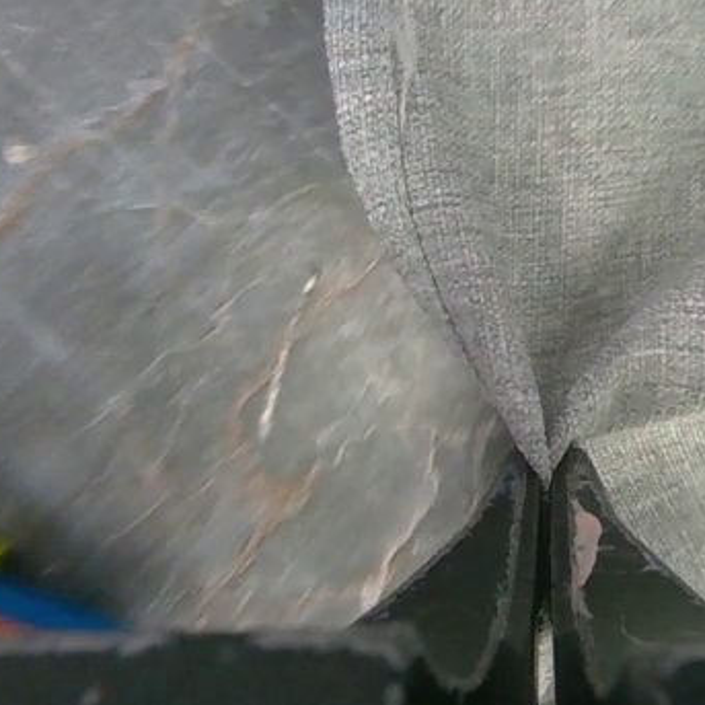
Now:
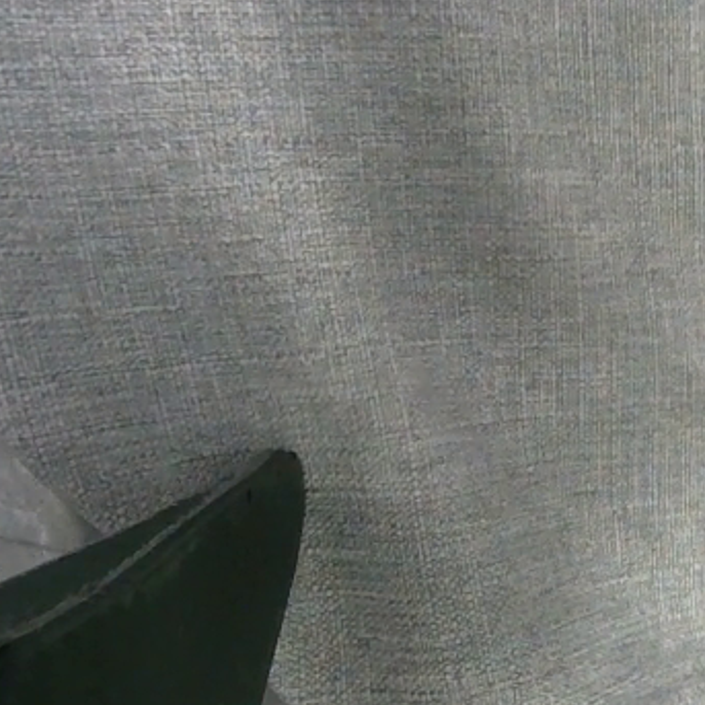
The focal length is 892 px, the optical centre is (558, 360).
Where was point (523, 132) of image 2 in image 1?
out of view
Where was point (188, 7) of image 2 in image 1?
out of view
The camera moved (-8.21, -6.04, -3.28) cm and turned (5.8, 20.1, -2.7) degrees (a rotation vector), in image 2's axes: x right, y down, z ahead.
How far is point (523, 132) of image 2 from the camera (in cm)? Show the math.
Match in image 1: out of view, so can't triangulate
Depth by eye ≈ 15.6 cm
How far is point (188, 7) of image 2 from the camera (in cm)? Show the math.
Match in image 1: out of view, so can't triangulate
Depth by eye ≈ 13.5 cm
